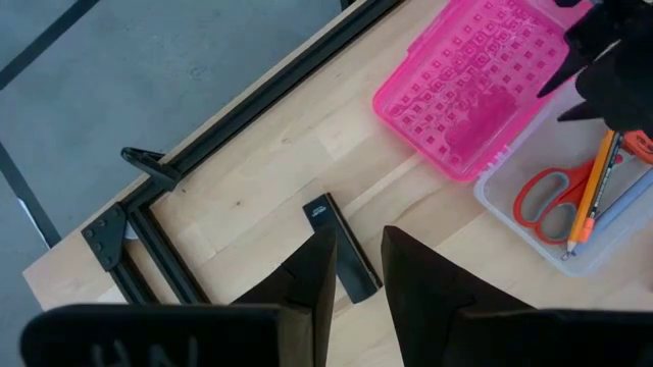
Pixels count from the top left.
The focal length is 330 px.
Should a rope on the pink lid at (456, 101) be pulled leftwards to centre it in the frame? Answer: Yes.
Looking from the camera, should the label 'the pink lid at (456, 101) is on the right of the orange pencil at (606, 143)' be rejected? Answer: Yes.
Of the gripper's left or right sides in the wrist camera view, which one has the orange pencil at (606, 143)? Answer: Right.
